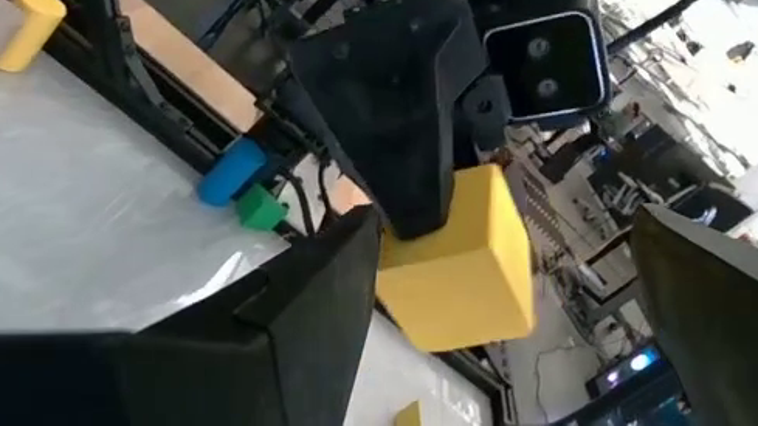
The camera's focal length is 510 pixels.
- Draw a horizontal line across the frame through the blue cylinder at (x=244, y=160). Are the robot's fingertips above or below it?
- Below
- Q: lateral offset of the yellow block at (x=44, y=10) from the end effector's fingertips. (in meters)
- Left 0.302 meters
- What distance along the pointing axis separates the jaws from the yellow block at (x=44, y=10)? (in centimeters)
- 27.2 centimeters
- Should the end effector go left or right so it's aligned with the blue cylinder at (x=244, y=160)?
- Left
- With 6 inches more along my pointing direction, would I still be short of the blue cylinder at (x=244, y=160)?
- Yes
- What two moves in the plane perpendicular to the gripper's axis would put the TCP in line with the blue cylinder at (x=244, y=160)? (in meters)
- Left 0.193 meters, then down 0.110 meters
